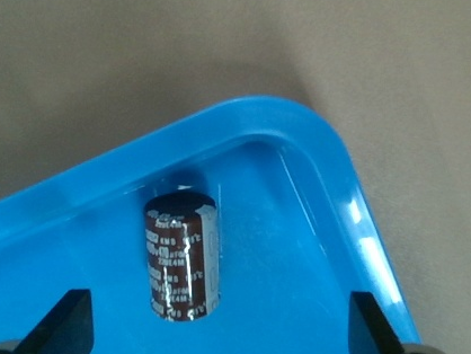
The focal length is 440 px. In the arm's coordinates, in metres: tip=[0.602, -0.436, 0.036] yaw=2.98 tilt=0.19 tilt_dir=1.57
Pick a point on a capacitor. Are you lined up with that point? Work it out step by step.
Capacitor: pixel (183, 257)
Where the gripper would land: (221, 286)
Error right in the image: about -0.014 m
Error up in the image: about 0.020 m
Image right, in the arm's axes = (cos(yaw), sin(yaw)) = (cos(2.98), sin(2.98)) = (-0.987, 0.161)
Image up, in the arm's axes = (-sin(yaw), cos(yaw)) = (-0.161, -0.987)
Move = error right * image right + error up * image up = -0.014 * (-0.987, 0.161) + 0.020 * (-0.161, -0.987) = (0.011, -0.022) m
Goal = tip + move = (0.602, -0.436) + (0.011, -0.022) = (0.613, -0.458) m
Distance to move = sqrt(0.011^2 + (-0.022)^2) = 0.025 m
Lined up (within 0.02 m)? 0.025 >= 0.02, so no
